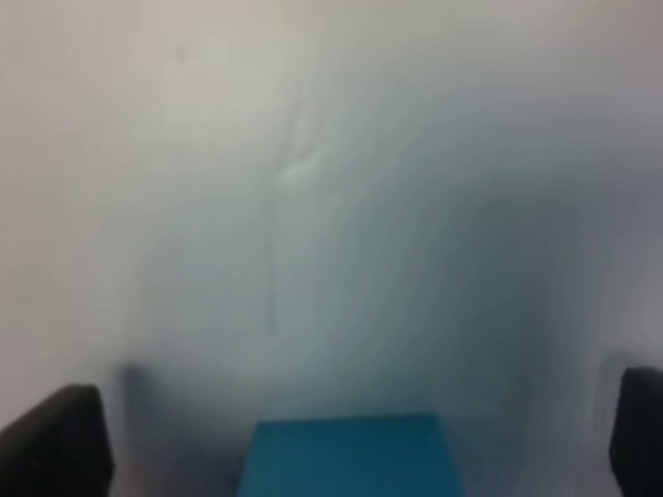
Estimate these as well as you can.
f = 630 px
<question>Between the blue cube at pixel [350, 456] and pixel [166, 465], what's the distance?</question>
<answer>~1.7 inches</answer>
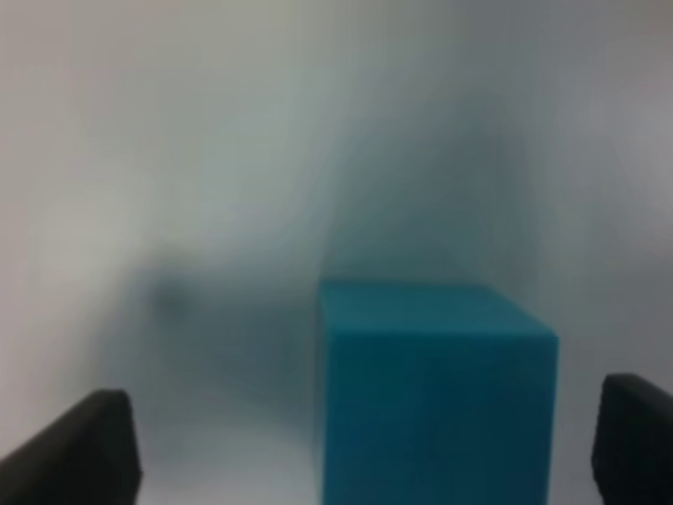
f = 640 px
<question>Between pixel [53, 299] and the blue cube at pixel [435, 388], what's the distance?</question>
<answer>~3.3 inches</answer>
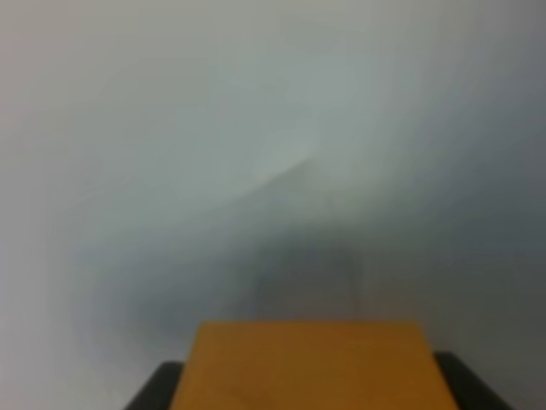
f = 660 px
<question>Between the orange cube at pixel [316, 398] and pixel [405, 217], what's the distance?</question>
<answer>~1.9 inches</answer>
